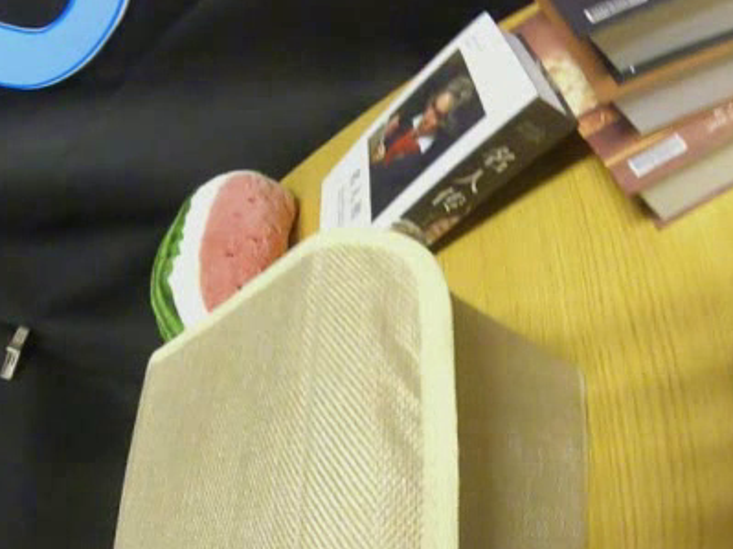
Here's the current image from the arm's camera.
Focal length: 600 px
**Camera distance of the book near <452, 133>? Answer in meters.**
~0.426 m

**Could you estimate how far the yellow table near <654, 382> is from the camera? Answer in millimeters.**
~284 mm

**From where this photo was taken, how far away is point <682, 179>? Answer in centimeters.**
~30.5 cm

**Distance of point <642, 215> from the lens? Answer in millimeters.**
~349 mm

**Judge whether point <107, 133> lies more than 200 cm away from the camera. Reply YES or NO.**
NO

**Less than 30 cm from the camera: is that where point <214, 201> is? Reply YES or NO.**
NO

